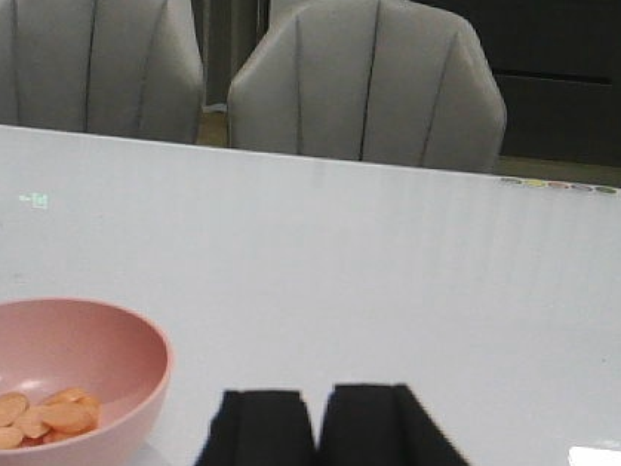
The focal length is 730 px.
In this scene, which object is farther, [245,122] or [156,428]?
[245,122]

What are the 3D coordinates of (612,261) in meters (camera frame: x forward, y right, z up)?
(0.694, 0.284, -0.027)

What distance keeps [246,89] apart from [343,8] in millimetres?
252

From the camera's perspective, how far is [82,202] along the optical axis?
28.32 inches

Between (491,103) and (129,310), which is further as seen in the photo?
(491,103)

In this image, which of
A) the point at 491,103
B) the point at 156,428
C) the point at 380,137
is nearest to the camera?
the point at 156,428

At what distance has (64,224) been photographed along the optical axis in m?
0.666

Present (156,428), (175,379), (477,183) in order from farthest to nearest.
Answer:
(477,183) → (175,379) → (156,428)

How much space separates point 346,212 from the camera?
0.755 metres

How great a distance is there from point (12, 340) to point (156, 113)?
0.972 meters

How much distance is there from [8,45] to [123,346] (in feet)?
3.659

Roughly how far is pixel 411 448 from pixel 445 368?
0.409 m

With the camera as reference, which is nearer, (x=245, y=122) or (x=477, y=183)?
(x=477, y=183)

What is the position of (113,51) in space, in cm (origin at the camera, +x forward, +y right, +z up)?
(137.9, -37.1, 34.2)

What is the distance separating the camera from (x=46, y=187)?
2.462 ft

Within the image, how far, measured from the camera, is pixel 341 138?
1352 millimetres

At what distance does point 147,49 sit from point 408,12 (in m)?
0.482

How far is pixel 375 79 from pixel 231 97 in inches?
10.78

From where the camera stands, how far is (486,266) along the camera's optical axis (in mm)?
659

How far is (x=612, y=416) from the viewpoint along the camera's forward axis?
0.464 m

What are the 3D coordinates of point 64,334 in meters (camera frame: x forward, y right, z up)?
(0.413, -0.140, -0.058)

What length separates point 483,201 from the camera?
0.825 m

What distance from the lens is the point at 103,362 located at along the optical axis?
0.415 meters
